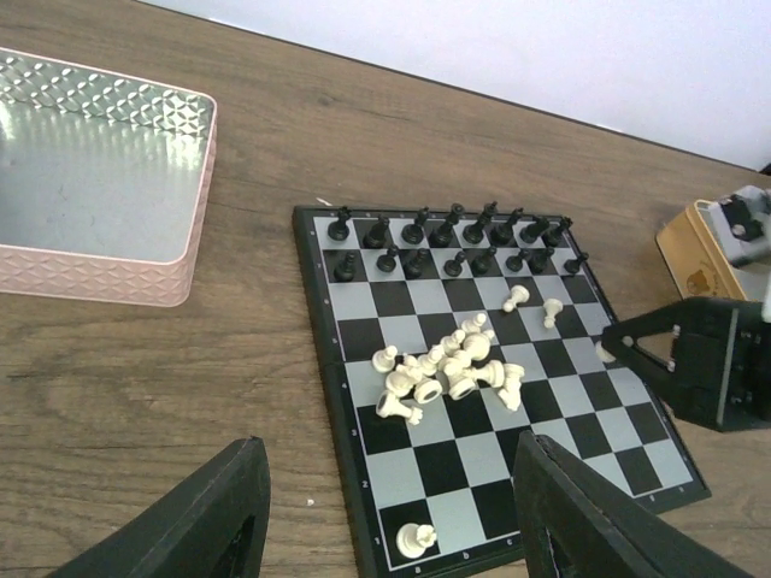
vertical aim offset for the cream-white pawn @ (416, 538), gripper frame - down 15.8 cm
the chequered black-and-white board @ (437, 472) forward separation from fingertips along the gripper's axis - 15.4 cm
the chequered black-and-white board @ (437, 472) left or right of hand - right
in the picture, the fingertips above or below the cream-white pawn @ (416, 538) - above
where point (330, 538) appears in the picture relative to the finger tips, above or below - below
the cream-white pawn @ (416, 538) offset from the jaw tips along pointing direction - 10.5 cm
